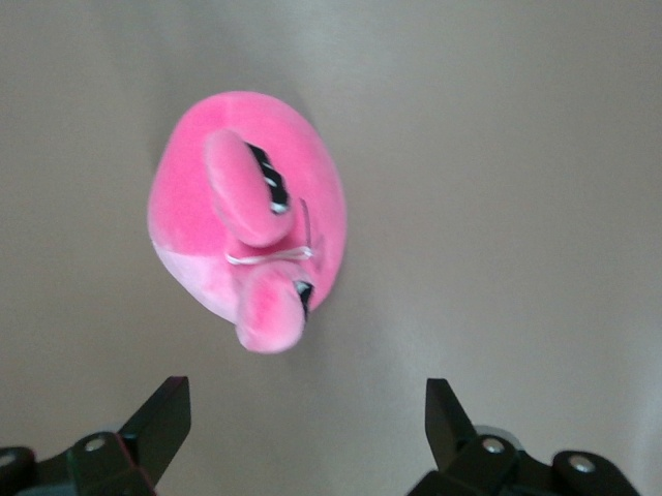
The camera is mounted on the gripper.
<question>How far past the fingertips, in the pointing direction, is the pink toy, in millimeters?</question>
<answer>43 mm</answer>
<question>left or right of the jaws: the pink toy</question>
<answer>left</answer>
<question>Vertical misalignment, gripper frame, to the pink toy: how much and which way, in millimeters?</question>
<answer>76 mm up</answer>
